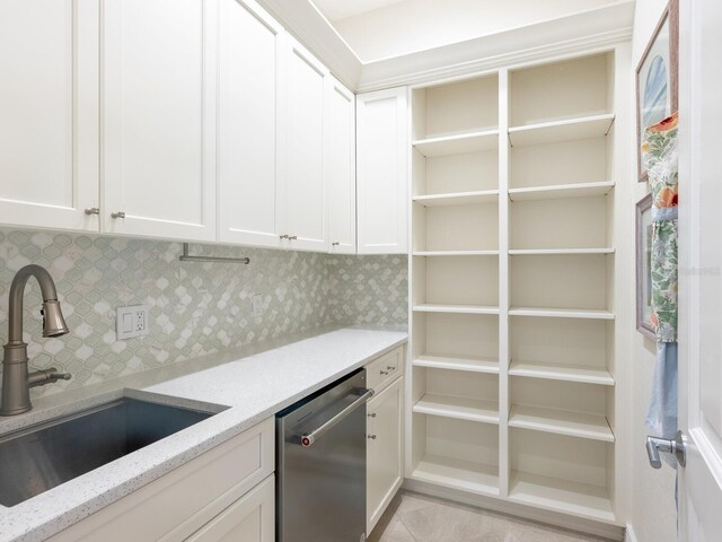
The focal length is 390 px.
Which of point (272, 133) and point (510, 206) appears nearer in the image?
point (272, 133)

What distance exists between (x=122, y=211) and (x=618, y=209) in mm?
2038

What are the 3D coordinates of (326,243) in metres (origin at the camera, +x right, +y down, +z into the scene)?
(-0.18, -0.15, 2.04)

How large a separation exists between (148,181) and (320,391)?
0.90 m

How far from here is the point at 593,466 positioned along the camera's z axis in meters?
2.16

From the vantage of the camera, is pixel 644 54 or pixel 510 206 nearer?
pixel 644 54

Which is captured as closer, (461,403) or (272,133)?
(272,133)

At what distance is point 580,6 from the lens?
7.04 feet

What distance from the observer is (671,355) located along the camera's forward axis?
3.42 feet

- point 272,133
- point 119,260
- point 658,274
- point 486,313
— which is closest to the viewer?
point 658,274

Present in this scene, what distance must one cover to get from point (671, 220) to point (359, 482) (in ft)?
4.77

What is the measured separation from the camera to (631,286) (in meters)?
1.82

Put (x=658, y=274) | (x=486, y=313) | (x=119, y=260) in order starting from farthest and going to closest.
(x=486, y=313) > (x=119, y=260) > (x=658, y=274)

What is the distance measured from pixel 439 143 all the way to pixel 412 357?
125 cm

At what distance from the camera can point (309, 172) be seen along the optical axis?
6.24 feet

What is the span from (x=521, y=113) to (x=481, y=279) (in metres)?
1.01

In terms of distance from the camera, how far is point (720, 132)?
53 centimetres

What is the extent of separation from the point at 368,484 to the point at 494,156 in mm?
1936

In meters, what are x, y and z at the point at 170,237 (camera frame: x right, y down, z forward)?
(-0.58, -0.10, 1.19)

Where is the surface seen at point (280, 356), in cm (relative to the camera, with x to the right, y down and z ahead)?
(-36, 38, 176)

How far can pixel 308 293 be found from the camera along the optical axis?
2.53 metres

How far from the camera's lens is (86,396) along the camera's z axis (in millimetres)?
1185

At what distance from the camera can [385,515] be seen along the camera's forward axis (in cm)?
209
